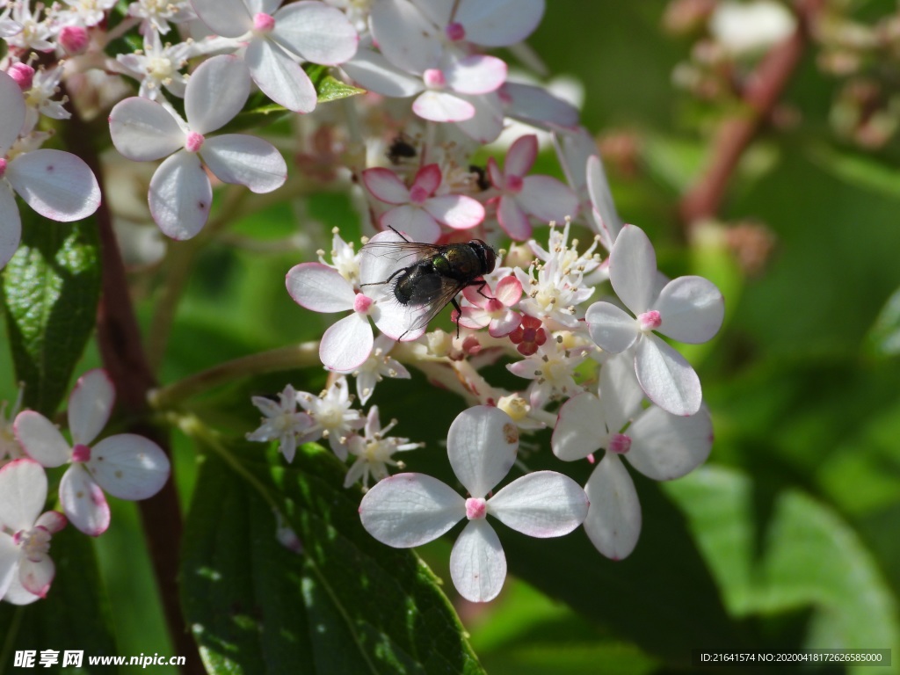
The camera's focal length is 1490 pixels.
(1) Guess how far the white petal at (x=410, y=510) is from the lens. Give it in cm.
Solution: It's 13.1 cm away.
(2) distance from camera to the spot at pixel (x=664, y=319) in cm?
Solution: It's 13.8 cm away.
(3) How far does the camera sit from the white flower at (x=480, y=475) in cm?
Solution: 13.2 cm from the camera.
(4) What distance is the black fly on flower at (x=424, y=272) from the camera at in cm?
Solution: About 14.5 cm.
